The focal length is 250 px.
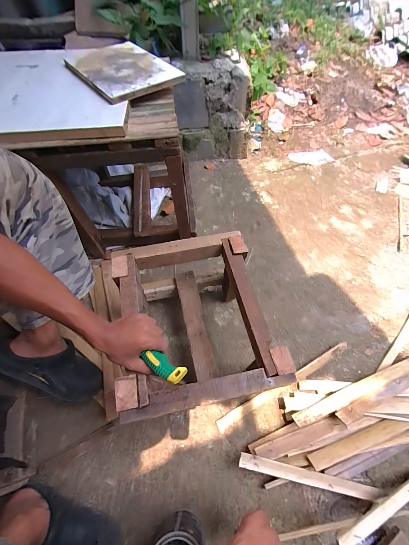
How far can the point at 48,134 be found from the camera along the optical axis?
52.9 cm

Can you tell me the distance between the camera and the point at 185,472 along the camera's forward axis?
614mm

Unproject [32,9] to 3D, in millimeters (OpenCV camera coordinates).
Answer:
(-722, -1103, 1031)

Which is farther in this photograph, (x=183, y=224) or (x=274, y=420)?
(x=183, y=224)

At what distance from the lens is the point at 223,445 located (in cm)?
64.8

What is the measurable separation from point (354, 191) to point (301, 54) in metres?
1.507

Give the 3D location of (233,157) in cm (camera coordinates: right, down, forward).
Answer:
(16.1, -63.2, 134.8)

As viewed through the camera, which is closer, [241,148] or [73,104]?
[73,104]

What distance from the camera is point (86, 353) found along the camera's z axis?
742mm

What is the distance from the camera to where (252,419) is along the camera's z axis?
2.214ft

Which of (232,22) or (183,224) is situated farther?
(232,22)

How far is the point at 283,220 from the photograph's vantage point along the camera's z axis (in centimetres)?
110.1

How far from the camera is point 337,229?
1.076 metres

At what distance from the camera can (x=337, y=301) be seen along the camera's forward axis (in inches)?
34.21

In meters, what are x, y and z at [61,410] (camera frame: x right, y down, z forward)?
(-0.402, 0.387, 0.690)

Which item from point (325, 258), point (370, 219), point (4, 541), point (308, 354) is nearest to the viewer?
point (4, 541)

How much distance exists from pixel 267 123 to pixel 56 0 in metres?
1.121

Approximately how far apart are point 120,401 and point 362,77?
8.520 feet

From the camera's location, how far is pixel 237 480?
610 millimetres

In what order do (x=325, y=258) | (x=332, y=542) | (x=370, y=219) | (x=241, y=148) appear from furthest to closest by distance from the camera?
(x=241, y=148) > (x=370, y=219) > (x=325, y=258) > (x=332, y=542)

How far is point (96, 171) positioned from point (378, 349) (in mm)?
1278

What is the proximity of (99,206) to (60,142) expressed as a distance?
47.5 centimetres

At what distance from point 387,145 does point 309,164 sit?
1.716 feet
